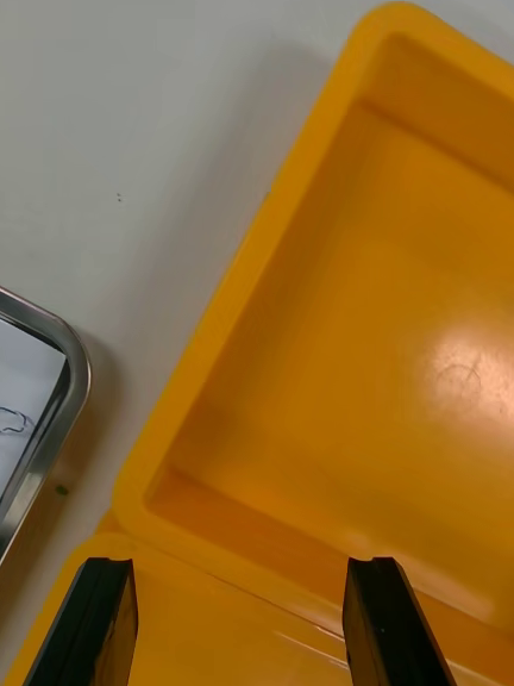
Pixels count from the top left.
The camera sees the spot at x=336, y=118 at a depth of 23.5 centimetres.
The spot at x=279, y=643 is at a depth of 31.5 centimetres.
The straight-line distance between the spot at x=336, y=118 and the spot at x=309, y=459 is 20.3 centimetres.
